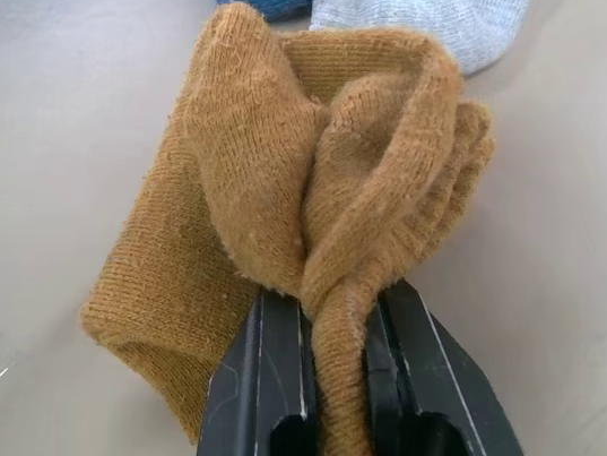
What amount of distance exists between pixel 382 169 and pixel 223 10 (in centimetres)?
4.4

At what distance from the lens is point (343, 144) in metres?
0.077

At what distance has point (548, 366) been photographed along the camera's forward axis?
9.3 centimetres

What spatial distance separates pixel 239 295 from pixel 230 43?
0.047 meters

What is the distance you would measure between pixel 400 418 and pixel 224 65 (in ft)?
0.211

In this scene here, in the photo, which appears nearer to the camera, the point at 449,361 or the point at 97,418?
the point at 449,361

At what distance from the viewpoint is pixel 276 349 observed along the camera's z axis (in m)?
0.065

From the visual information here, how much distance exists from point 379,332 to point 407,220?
20 millimetres

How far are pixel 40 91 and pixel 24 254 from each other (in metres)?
0.059

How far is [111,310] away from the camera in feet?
0.269

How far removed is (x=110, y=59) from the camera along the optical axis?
0.146 metres

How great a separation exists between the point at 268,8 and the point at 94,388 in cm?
11.6

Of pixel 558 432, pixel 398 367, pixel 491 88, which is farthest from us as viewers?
pixel 491 88

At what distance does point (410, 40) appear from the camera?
0.080m

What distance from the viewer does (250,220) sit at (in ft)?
0.245

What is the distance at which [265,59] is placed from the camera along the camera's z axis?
83 mm

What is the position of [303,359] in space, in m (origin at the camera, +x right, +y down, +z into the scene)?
(0.000, 0.019, 0.063)

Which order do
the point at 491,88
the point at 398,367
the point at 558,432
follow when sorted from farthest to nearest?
the point at 491,88, the point at 558,432, the point at 398,367

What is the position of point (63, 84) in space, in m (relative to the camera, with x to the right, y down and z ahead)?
(-0.079, -0.047, 0.144)

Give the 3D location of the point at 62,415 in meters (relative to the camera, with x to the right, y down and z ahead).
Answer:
(-0.057, 0.044, 0.100)

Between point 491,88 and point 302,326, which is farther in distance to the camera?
point 491,88

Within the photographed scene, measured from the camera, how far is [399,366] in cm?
6.2

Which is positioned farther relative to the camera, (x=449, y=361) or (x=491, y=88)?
(x=491, y=88)
